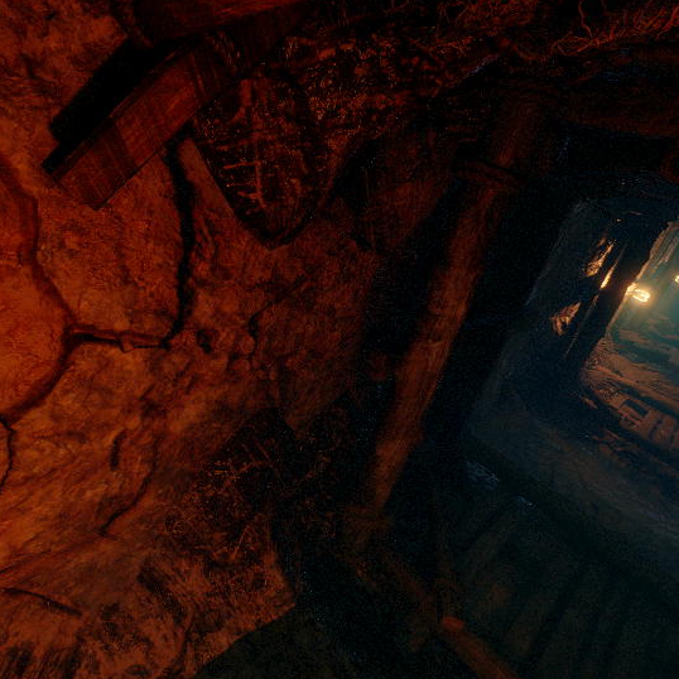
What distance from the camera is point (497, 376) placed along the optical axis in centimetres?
723

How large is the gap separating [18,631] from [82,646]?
0.54 meters

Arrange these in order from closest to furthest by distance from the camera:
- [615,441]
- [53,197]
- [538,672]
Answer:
[53,197], [538,672], [615,441]

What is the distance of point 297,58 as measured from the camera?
5.71 feet

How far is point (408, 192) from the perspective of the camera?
9.23ft

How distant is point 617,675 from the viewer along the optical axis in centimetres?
388

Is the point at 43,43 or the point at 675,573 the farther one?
the point at 675,573

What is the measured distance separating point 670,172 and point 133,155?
263 cm

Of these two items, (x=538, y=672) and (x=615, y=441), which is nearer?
(x=538, y=672)

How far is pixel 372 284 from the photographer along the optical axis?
3.34 meters

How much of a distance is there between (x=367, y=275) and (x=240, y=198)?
1328 mm

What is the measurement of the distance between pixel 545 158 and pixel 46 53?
2617 millimetres

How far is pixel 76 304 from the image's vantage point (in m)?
1.85

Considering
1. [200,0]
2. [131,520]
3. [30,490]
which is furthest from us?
[131,520]

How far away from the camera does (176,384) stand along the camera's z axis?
259 centimetres

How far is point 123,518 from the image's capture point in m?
2.80

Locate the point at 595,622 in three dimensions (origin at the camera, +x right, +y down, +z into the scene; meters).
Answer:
(2.84, 3.14, 4.60)

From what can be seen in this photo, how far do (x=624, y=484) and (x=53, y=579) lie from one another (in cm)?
821

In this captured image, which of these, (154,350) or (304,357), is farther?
(304,357)

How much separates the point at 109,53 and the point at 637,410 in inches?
468

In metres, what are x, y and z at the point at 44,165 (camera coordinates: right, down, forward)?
(-1.00, -0.59, 1.34)

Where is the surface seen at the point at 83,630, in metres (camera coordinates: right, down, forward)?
(-1.89, 2.14, 3.03)

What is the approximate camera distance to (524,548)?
5206 mm
